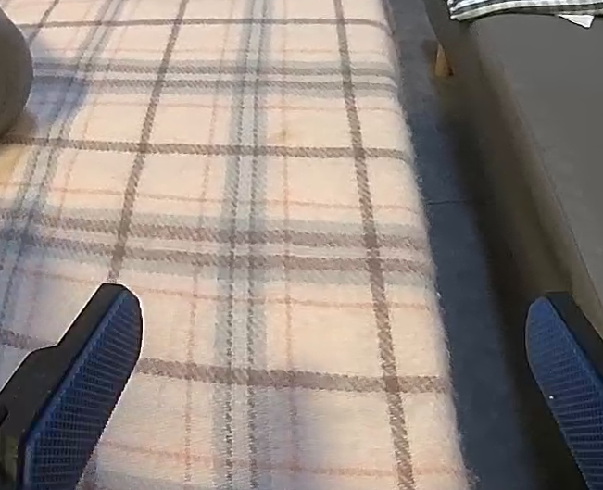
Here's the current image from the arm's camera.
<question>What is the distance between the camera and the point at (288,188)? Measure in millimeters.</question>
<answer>Maybe 226 millimeters.</answer>
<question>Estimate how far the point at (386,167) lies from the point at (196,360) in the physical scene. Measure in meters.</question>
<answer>It comes to 0.109 meters.</answer>
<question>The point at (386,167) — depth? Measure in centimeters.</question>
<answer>Somewhere near 23.0 centimeters.</answer>
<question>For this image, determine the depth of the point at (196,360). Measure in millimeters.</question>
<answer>It's roughly 182 millimeters from the lens.</answer>
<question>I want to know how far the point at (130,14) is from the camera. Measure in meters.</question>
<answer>0.312 meters.</answer>
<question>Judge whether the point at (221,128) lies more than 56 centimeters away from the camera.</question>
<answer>no</answer>
